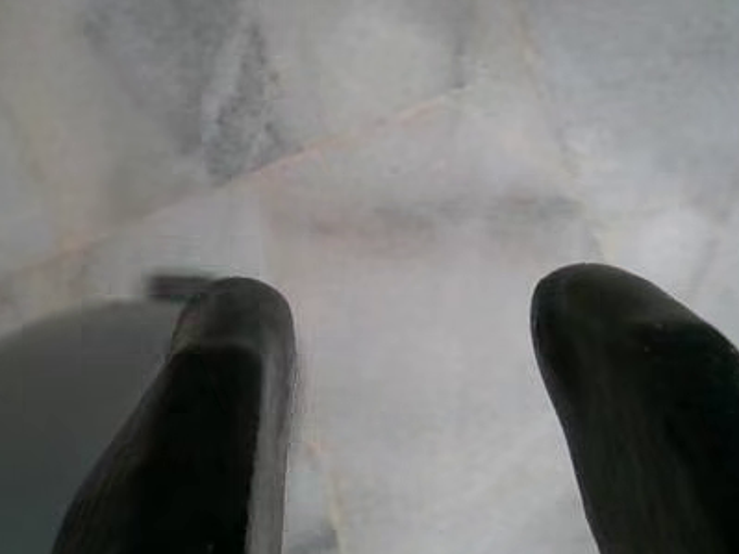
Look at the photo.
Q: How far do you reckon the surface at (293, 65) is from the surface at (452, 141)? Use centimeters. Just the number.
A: 14.4
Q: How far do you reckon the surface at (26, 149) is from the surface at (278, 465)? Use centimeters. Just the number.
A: 59.7
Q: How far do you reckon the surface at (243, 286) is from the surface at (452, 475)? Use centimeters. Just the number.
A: 56.0
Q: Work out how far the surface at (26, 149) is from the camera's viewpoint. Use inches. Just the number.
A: 23.4
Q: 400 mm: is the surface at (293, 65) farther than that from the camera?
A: yes
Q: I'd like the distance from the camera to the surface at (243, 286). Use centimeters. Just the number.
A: 9.5
